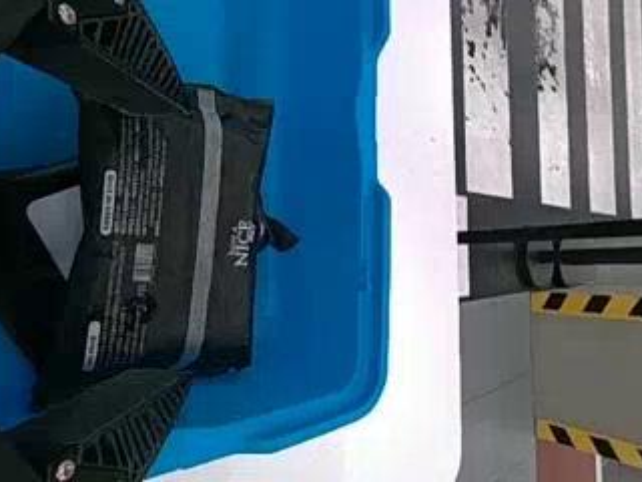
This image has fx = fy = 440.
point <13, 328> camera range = 17.7 cm
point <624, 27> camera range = 333.6 cm
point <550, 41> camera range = 239.3 cm
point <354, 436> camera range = 31.3 cm
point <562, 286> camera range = 227.6 cm
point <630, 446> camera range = 176.0 cm
